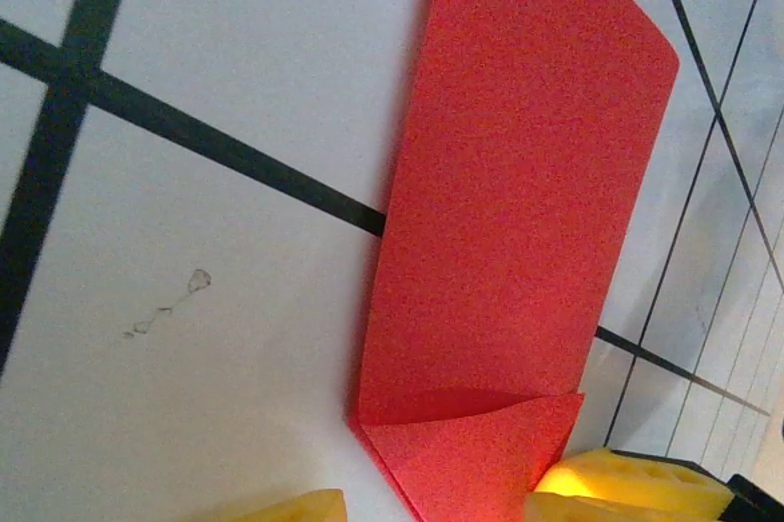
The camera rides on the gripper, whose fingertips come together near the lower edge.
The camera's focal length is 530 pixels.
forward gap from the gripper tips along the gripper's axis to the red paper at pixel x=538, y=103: 5.8cm
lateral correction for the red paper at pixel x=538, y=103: right
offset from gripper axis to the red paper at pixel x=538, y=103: right: 2.4cm and up: 6.4cm
